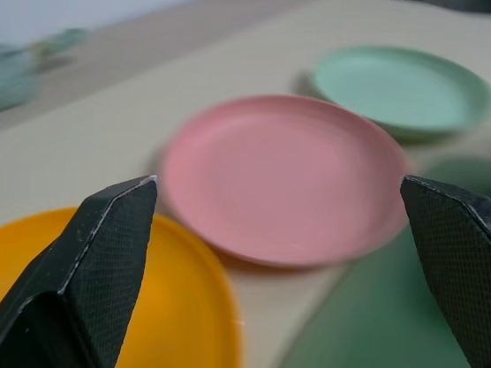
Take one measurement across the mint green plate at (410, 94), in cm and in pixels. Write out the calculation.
True size ≈ 18.6 cm
Edge pixels: (315, 67), (489, 117)
Size in the image = √((489 − 315)² + (117 − 67)²) = 181 px
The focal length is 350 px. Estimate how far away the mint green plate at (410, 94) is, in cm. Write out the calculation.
Depth = focal length × true size ÷ size in the image = 350 × 18.6 ÷ 181 = 36.0 cm
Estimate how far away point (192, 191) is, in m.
0.271
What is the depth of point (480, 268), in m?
0.067
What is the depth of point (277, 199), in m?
0.269
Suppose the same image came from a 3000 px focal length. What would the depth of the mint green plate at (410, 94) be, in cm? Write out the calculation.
Depth = focal length × true size ÷ size in the image = 3000 × 18.6 ÷ 181 = 308.3 cm
